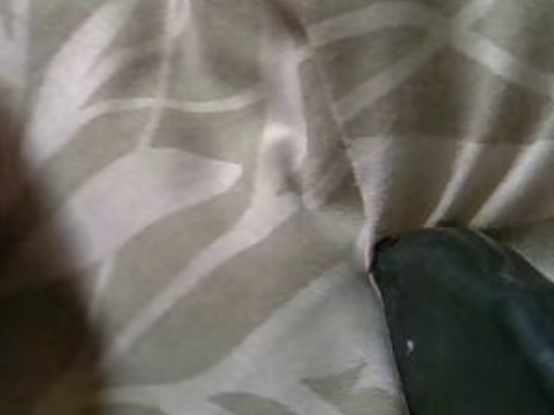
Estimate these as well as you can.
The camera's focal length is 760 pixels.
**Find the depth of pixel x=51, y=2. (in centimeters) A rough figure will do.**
Pixel x=51, y=2 is at a depth of 12 centimeters.

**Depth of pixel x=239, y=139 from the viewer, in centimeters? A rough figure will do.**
From the lens, pixel x=239, y=139 is about 10 centimeters away.

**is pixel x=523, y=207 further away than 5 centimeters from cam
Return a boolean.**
true

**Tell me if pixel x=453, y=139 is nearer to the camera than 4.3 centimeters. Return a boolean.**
false

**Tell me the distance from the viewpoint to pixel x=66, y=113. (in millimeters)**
The camera sees pixel x=66, y=113 at a depth of 111 millimeters.

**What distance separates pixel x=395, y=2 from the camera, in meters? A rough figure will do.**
The range from the camera to pixel x=395, y=2 is 0.09 meters.

